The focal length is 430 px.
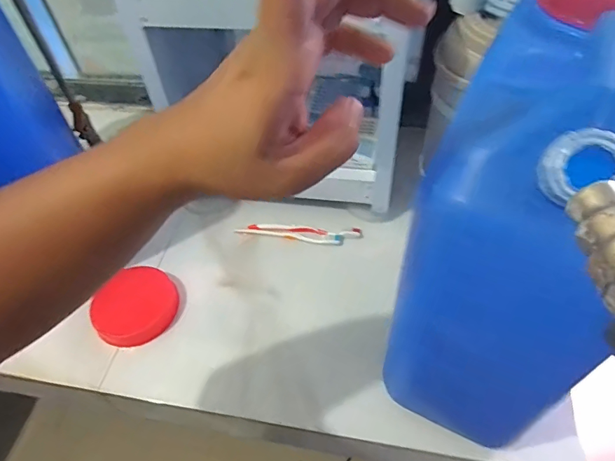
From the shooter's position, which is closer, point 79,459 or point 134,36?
point 134,36

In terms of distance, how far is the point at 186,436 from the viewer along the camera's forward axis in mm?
1476

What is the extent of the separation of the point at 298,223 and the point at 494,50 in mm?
425

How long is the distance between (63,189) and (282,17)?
0.16 m

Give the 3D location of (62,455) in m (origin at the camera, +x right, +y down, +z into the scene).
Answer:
(-0.792, 0.726, 1.390)

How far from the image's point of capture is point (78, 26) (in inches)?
34.25

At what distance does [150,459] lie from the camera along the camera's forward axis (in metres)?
1.45

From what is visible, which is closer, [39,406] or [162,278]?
[162,278]

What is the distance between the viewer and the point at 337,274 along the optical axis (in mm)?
664

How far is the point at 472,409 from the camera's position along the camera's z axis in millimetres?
448

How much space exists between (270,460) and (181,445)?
0.32m

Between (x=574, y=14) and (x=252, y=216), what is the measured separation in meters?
0.52

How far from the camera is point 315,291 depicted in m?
0.64

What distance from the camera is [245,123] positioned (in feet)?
0.66

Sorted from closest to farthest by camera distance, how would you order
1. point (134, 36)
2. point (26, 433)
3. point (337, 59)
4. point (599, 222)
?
point (599, 222) → point (134, 36) → point (337, 59) → point (26, 433)

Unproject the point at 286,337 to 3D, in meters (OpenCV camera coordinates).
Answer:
(-0.029, 0.146, 0.588)

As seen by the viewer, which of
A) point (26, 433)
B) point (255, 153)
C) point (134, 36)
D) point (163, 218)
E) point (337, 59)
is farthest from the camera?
point (26, 433)

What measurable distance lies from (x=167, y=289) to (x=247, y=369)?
17.4cm

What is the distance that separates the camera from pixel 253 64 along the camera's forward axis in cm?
19.0

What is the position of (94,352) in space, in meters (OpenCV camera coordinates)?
(-0.314, 0.180, 0.632)

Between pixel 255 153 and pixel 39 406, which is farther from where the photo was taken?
pixel 39 406

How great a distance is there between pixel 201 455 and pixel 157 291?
1.08 metres

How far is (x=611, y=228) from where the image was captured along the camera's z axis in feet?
0.55
